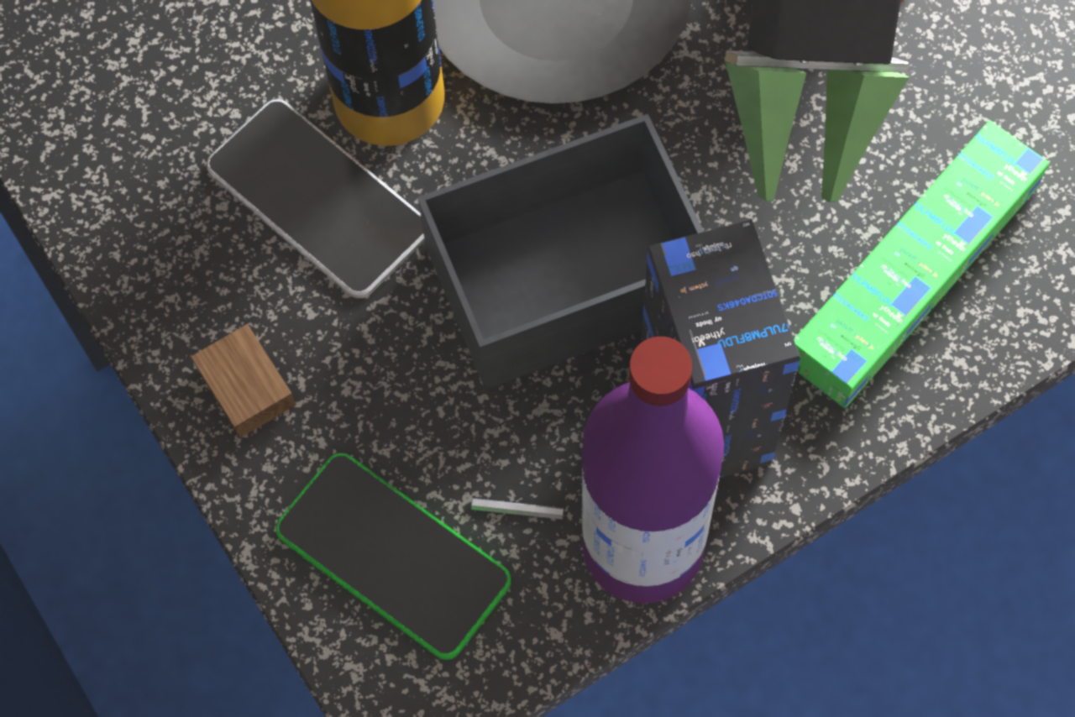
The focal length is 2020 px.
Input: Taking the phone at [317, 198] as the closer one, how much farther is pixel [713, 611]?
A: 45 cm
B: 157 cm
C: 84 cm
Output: C
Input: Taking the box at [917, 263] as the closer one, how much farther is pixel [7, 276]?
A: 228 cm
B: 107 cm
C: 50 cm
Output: B
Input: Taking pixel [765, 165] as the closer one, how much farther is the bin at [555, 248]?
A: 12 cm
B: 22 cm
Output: B
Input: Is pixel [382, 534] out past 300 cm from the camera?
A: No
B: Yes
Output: A
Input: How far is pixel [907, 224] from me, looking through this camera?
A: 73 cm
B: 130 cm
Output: B
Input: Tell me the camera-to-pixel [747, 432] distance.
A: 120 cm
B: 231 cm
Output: A
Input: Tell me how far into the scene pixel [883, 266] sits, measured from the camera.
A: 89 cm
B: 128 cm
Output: B
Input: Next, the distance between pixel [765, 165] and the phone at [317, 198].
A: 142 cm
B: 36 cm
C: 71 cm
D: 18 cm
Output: B
